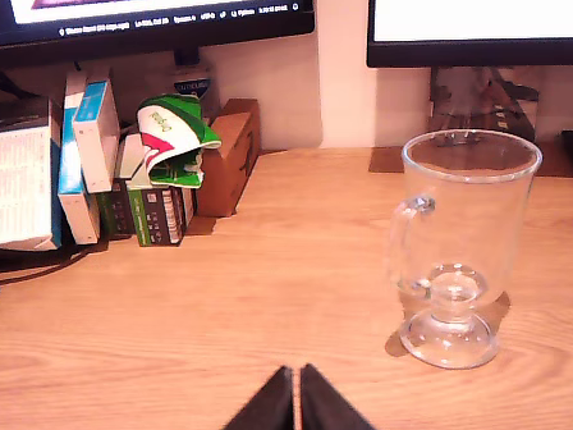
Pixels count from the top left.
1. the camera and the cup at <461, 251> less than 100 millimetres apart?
Nope
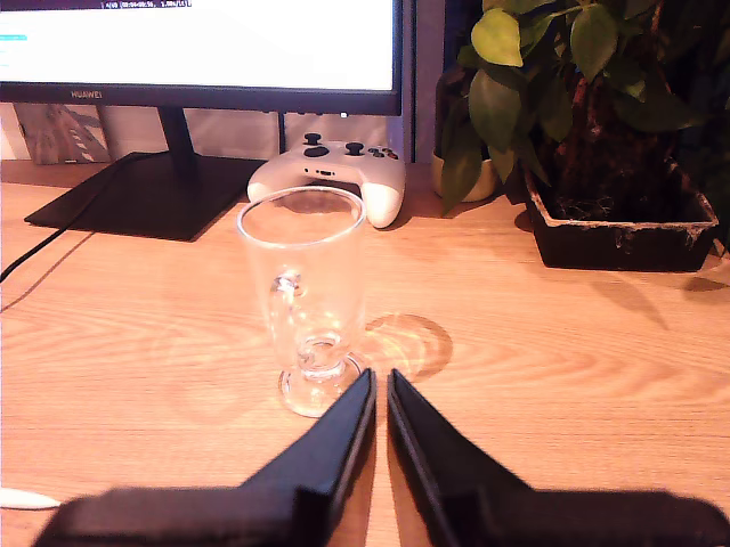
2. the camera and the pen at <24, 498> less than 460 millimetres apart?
Yep
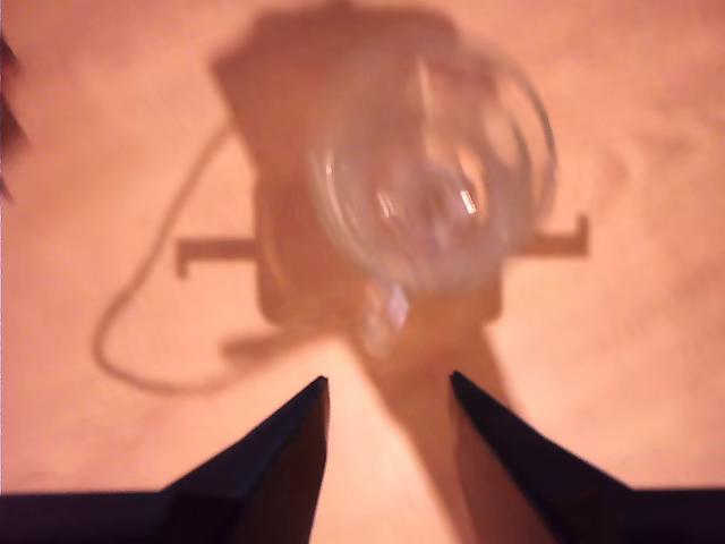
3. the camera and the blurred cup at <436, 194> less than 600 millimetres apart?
Yep
